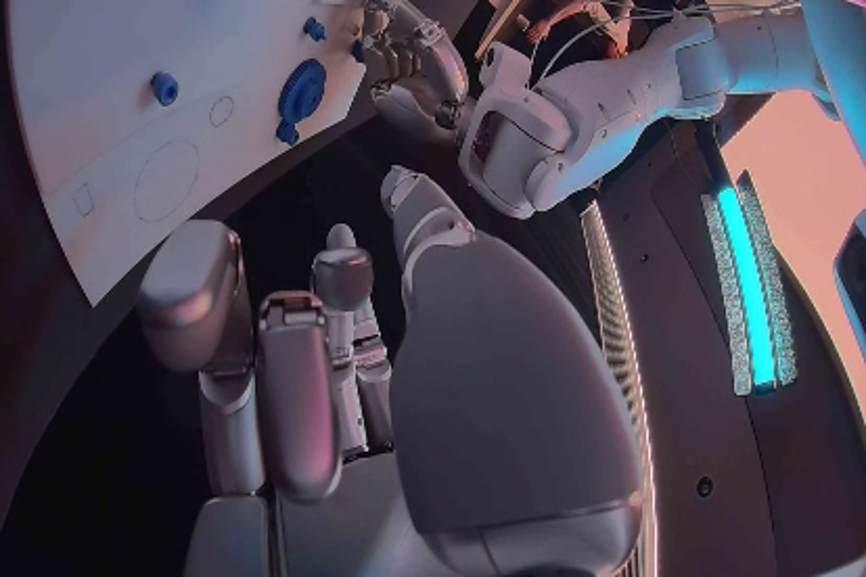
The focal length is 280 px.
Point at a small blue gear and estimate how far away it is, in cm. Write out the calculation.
Pixel: (302, 93)
Endpoints: (279, 139), (318, 60)
Apparent size = √((318 − 279)² + (139 − 60)²) = 88 px
Actual size ≈ 8.0 cm
Depth = focal length × actual size / apparent size = 280 × 8.0 / 88 = 25.5 cm
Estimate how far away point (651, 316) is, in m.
1.438
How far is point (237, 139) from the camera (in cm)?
21.9
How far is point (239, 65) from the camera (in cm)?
16.2
